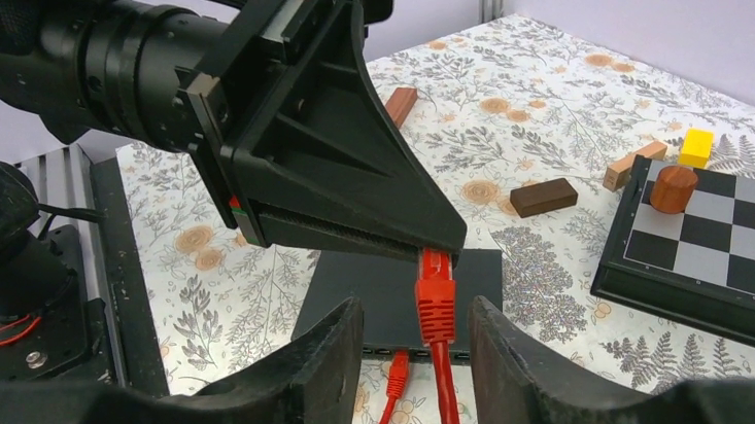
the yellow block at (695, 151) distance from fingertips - 43.2 cm
